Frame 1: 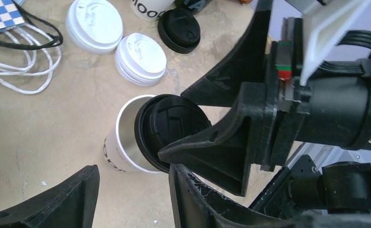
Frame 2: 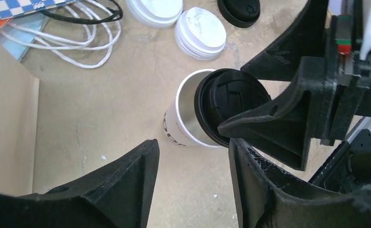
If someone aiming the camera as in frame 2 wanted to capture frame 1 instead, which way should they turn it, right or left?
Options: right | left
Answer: right
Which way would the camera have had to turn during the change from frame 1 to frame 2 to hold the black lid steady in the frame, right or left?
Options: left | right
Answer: right
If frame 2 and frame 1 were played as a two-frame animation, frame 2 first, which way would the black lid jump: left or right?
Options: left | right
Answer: left
